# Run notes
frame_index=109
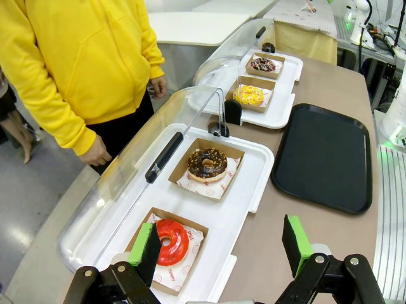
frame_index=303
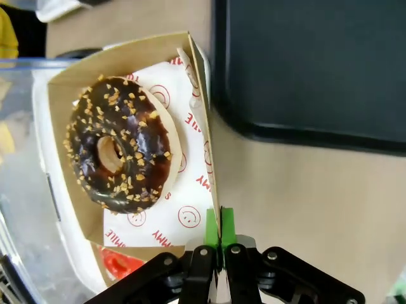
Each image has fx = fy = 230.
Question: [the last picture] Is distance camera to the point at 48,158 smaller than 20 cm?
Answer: No.

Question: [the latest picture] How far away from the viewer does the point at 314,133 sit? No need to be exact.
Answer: The depth is 21 cm.

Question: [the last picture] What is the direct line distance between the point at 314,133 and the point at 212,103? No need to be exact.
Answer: Around 11 cm, point to point.

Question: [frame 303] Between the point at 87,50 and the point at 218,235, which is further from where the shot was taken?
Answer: The point at 87,50 is deeper.

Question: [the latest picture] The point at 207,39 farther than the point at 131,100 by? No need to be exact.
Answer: The point at 207,39 sits 9 cm further back.

